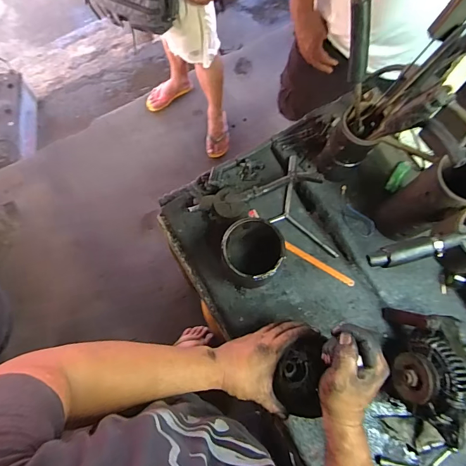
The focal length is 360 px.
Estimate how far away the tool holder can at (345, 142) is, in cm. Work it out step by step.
Endpoints: (349, 108), (334, 182)
Physical span ≈ 14.4 cm
Apparent span = √((349 − 334)² + (182 − 108)²) = 76 px
Depth = focal length × physical span ÷ apparent span = 360 × 14.4 ÷ 76 = 68.2 cm
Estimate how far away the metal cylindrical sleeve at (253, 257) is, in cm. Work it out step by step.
Endpoints: (253, 217), (253, 288)
Physical span ≈ 13.5 cm
Apparent span = 288 − 217 = 71 px
Depth = focal length × physical span ÷ apparent span = 360 × 13.5 ÷ 71 = 68.5 cm
